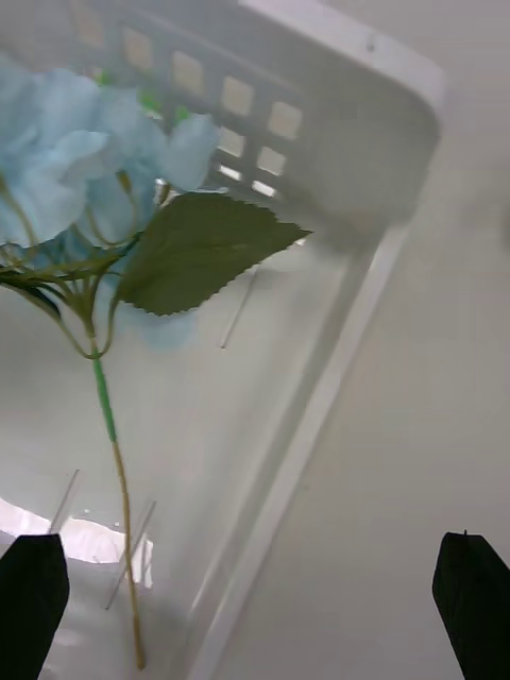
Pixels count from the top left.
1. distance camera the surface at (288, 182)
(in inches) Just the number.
9.3
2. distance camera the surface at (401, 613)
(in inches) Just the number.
11.0
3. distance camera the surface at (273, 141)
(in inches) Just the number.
8.2
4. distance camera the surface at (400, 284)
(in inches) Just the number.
10.9
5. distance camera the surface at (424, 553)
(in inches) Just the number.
11.0
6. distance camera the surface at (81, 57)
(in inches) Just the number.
7.8
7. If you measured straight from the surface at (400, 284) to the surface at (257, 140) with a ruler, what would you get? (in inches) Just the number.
5.2
